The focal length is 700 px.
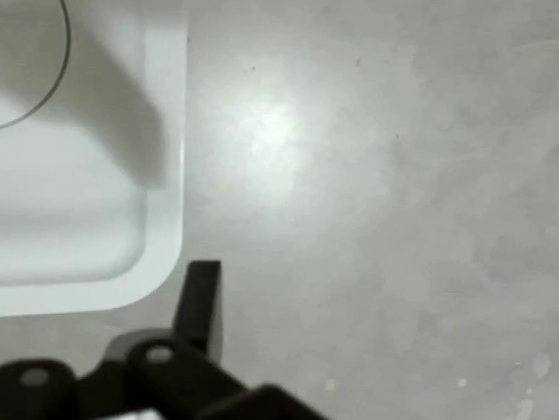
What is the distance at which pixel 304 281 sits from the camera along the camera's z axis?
0.415m

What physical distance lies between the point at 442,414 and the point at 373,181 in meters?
0.200

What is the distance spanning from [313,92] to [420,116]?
0.062m

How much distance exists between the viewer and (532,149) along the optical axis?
0.398m

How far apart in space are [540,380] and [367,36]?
0.941 feet

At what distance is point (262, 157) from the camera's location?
371 millimetres

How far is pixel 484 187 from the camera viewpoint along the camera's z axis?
405 millimetres

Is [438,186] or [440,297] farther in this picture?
[440,297]

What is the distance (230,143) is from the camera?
36.4cm

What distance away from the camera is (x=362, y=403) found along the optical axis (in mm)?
471

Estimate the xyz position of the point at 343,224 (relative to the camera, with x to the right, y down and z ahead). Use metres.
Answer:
(0.037, 0.008, 0.400)

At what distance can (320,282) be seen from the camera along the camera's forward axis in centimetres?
41.7

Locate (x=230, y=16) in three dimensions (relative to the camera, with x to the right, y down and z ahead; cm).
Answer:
(-2.3, -9.2, 33.3)

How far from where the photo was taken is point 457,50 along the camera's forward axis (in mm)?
361

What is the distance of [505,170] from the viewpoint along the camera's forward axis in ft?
1.317

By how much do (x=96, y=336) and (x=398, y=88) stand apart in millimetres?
223

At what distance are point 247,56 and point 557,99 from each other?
6.87 inches

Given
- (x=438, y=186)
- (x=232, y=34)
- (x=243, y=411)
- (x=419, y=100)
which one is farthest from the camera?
(x=438, y=186)

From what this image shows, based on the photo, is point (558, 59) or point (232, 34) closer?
point (232, 34)

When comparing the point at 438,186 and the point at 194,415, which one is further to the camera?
the point at 438,186

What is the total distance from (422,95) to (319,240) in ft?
0.328

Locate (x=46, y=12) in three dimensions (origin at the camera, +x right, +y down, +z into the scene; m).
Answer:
(-0.104, -0.088, 0.315)

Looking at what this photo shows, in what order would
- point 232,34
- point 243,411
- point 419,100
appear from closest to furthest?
point 243,411
point 232,34
point 419,100
